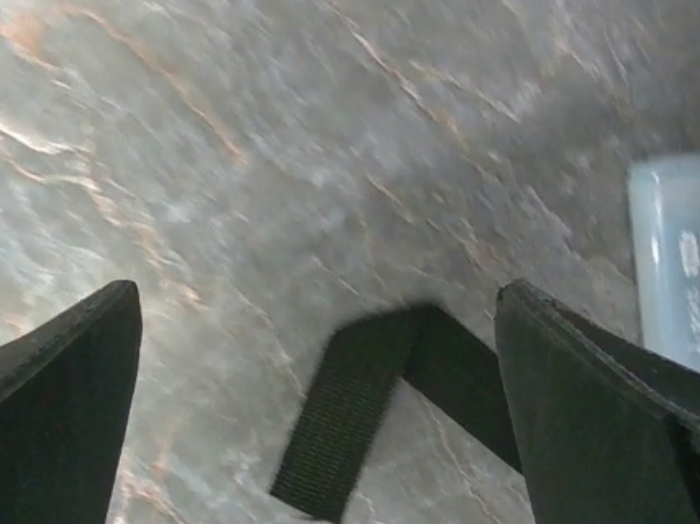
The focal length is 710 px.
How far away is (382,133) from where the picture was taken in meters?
0.20

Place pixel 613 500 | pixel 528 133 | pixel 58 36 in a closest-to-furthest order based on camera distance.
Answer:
pixel 613 500 < pixel 58 36 < pixel 528 133

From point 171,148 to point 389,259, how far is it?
0.07 m

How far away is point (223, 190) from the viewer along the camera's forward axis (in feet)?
0.67

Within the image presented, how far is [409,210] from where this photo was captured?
211 millimetres

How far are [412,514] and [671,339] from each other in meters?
0.10

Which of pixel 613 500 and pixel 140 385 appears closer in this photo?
pixel 613 500

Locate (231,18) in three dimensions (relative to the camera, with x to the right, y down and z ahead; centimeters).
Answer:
(-3.3, -6.8, 19.1)

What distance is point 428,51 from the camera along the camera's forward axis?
199 millimetres

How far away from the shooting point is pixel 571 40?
20.2 cm

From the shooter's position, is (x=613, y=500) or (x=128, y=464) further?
(x=128, y=464)

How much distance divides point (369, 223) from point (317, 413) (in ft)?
0.20

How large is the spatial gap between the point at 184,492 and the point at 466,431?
0.09 meters

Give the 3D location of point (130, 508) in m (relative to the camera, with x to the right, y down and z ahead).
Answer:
(-0.070, 0.078, 0.228)

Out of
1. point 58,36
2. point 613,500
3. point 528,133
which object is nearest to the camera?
point 613,500

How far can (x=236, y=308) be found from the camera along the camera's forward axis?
214 mm

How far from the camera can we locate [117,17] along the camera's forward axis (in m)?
0.19

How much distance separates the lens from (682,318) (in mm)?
216

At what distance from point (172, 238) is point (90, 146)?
0.114 ft

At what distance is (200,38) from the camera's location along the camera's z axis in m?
0.19

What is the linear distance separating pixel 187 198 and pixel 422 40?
0.08 meters

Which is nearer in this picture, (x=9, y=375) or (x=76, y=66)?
(x=9, y=375)

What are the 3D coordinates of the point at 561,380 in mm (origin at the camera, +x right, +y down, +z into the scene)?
(32, 18, 111)
